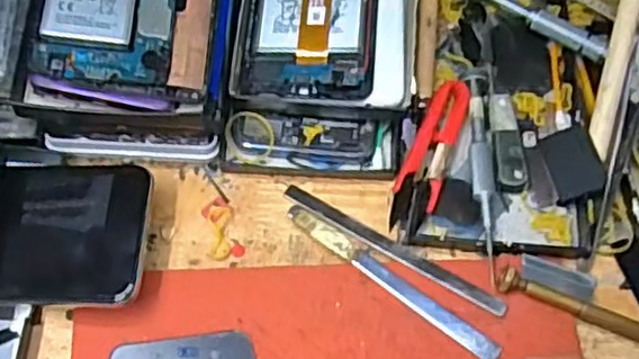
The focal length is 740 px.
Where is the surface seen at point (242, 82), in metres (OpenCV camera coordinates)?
(-0.044, -0.054, 0.415)

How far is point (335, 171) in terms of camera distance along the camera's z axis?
1.381 feet

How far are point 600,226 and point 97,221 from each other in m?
0.32

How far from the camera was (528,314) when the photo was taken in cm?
38.8

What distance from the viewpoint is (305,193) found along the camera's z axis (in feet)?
1.36

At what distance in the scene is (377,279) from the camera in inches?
15.28

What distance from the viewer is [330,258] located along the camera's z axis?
39.9cm

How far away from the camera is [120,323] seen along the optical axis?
1.216 feet

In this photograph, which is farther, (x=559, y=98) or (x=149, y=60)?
(x=559, y=98)

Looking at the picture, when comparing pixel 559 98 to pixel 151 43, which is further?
pixel 559 98

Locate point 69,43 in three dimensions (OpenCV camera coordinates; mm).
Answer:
(-125, -68, 359)

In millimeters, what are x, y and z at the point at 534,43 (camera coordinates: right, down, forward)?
(126, -80, 456)

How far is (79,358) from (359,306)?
0.14 m

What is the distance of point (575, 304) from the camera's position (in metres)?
0.39

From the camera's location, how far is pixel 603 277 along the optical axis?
1.325 ft

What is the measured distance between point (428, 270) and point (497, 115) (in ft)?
0.33

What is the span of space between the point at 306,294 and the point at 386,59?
139mm

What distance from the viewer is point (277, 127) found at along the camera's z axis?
41.9 centimetres

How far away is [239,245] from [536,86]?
0.634ft

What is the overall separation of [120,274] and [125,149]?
0.286 feet
